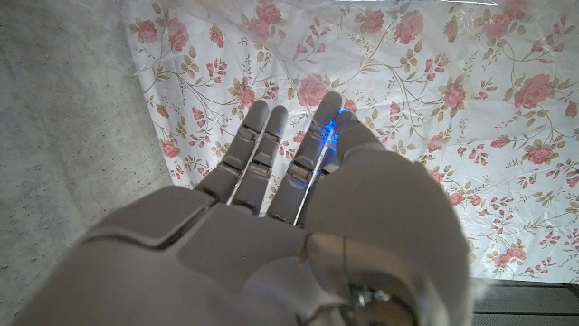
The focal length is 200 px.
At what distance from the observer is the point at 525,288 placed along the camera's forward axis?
154.7cm

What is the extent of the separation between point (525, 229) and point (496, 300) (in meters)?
1.352

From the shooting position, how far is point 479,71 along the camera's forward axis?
530 mm

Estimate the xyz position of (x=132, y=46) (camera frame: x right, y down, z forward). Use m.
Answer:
(-0.444, -0.314, 0.553)

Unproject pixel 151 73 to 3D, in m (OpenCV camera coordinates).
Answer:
(-0.410, -0.257, 0.580)

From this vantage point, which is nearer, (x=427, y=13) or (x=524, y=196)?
(x=427, y=13)

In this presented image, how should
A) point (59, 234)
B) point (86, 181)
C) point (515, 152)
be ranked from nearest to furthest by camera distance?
1. point (59, 234)
2. point (86, 181)
3. point (515, 152)

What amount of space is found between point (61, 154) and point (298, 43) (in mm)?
632

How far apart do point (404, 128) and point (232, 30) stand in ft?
1.812

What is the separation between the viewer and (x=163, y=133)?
2.170 ft

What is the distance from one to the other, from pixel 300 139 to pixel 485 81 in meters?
0.517

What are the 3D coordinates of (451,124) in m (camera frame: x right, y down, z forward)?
(0.463, -0.122, 0.585)

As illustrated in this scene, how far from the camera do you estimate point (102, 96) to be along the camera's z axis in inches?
22.51

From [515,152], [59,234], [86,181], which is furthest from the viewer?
[515,152]

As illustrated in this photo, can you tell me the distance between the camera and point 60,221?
47.6cm

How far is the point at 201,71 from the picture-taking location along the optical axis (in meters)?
0.561

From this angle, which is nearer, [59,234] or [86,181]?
[59,234]

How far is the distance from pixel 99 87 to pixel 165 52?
0.211m

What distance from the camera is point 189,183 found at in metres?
0.742

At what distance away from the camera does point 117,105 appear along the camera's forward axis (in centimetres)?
61.7

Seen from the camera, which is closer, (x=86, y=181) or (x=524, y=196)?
(x=86, y=181)

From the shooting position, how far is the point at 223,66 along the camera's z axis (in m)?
0.567

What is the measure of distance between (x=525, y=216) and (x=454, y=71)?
54.8 centimetres
